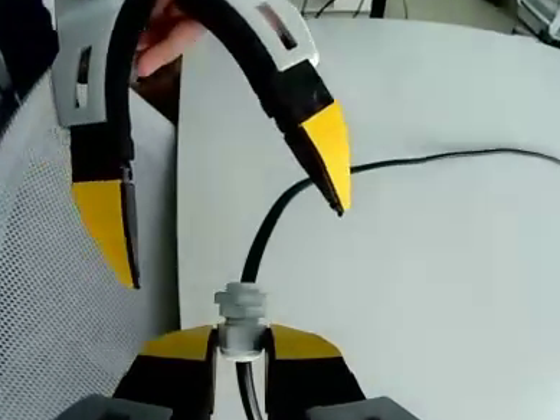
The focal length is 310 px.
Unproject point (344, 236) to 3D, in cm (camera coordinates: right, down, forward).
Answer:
(6.3, 2.6, 29.1)

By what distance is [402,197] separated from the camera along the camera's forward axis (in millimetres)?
310

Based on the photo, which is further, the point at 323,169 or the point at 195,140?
the point at 195,140

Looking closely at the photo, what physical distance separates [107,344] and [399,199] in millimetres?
316

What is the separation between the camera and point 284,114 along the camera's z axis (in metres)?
0.12

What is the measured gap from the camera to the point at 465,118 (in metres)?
0.36

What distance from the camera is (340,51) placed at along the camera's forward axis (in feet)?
1.36

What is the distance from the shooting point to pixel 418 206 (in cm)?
30.6

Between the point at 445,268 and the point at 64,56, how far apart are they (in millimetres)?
341

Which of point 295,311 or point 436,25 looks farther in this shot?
point 436,25

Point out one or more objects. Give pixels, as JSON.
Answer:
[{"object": "small white cable gland", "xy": [242, 321]}, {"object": "black cable", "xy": [415, 161]}]

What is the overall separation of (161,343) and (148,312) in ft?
0.67

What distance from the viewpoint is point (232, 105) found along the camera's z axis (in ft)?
1.19

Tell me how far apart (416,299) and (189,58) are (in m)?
0.44

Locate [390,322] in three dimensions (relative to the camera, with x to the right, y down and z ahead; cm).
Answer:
(10.4, 10.4, 25.6)

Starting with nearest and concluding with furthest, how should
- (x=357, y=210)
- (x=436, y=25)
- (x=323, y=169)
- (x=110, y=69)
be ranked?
(x=110, y=69) < (x=323, y=169) < (x=357, y=210) < (x=436, y=25)

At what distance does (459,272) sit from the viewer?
0.28 meters

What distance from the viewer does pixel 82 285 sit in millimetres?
214
